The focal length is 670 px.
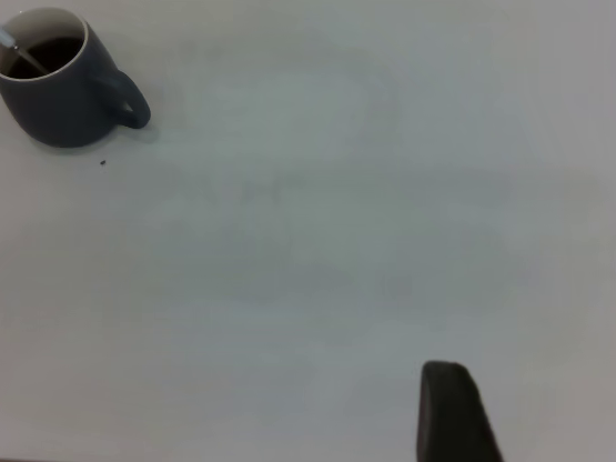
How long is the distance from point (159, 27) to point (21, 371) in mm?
353

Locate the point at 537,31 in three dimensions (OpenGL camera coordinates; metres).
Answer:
(0.217, 0.189, -0.646)

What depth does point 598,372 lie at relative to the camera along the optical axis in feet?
1.575

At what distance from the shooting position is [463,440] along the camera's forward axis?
98mm

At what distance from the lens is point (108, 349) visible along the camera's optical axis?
1.629ft

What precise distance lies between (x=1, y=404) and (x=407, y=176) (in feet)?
1.165

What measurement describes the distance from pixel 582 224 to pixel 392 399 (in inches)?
8.26

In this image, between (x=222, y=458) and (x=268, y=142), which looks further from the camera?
(x=268, y=142)

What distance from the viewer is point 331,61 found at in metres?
0.634

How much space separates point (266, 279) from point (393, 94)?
0.214m

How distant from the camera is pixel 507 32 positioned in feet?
2.121

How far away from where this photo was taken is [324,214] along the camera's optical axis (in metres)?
0.550

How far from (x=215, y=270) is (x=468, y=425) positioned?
435 mm

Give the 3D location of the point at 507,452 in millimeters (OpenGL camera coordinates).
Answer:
(132, -147, -454)

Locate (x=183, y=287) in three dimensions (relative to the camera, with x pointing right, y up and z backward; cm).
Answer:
(-9.6, -4.3, -52.1)

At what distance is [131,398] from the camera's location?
47.8 cm

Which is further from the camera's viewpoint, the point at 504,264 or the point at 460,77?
the point at 460,77

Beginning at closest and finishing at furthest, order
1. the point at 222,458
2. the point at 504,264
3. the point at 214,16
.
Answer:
the point at 222,458, the point at 504,264, the point at 214,16

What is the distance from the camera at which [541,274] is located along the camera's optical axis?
51.9 cm

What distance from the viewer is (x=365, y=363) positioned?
486 millimetres

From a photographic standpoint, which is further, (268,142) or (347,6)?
(347,6)

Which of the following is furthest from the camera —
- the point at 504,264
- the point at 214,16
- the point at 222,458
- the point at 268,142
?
the point at 214,16

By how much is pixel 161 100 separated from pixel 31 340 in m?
0.241
